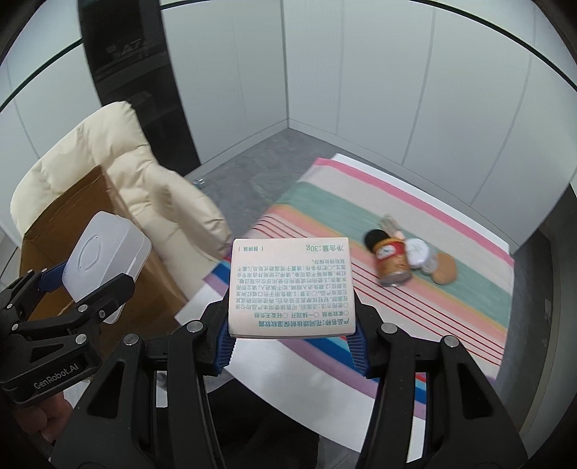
Along the viewing direction, how far away is the printed carton near <292, 285>?
Options: 8.5cm | 14.3cm
8.5cm
Along the viewing direction, how far away is the striped counter near <469, 289>?
Options: 15.0cm | 31.4cm
31.4cm
Along the viewing direction, how far away is the spot at <452, 114>?
Options: 21.2cm | 39.3cm | 135.2cm | 72.8cm
72.8cm
Along the viewing direction, how far away is the spot at <210, 230>?
Options: 18.7cm | 160.4cm | 38.3cm | 78.4cm
38.3cm
